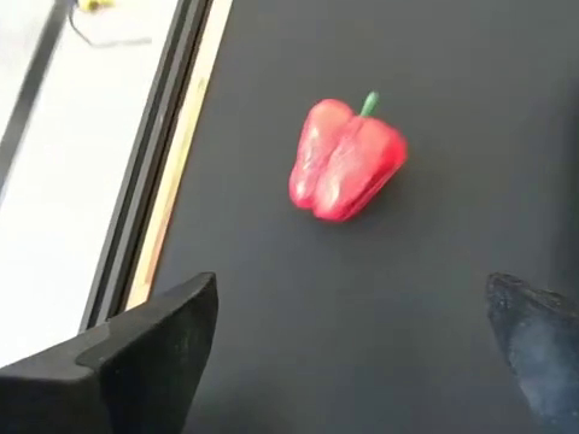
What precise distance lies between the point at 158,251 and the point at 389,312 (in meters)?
0.181

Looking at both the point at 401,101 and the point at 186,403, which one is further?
the point at 401,101

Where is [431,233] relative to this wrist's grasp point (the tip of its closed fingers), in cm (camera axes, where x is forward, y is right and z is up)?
(16.4, 8.3, 0.9)

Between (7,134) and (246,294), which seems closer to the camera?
(246,294)

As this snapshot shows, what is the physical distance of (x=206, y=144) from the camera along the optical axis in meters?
0.320

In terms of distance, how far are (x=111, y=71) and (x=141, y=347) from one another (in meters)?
1.564

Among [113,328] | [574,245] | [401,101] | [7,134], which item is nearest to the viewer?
[113,328]

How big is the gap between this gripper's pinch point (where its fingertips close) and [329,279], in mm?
178

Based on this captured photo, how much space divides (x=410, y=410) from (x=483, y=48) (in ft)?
0.885

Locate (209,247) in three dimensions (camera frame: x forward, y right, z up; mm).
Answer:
(307, -61, -24)

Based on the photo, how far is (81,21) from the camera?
1.485 meters

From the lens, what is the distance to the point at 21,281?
1352 millimetres

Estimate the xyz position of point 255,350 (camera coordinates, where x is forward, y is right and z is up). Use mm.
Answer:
(288, -25, -98)

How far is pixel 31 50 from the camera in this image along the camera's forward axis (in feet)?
4.963

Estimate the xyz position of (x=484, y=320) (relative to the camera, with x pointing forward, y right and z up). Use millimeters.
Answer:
(255, 133, -70)

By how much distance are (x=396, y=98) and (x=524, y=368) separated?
246mm

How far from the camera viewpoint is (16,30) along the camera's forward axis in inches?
60.76

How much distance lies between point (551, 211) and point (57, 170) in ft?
4.951

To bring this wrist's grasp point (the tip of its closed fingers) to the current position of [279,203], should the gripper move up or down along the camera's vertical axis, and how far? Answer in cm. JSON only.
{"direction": "up", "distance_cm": 3.1}

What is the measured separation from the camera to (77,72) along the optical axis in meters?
1.449

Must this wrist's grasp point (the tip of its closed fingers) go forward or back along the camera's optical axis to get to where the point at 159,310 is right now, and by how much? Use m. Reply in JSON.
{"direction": "back", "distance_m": 0.026}

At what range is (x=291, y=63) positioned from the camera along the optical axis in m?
0.317

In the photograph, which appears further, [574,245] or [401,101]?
[401,101]

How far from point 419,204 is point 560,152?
10.6 centimetres

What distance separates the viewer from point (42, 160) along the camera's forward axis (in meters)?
1.418

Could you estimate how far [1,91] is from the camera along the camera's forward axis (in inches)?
59.49

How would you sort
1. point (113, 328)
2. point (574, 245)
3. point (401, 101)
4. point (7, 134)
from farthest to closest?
point (7, 134) → point (401, 101) → point (574, 245) → point (113, 328)
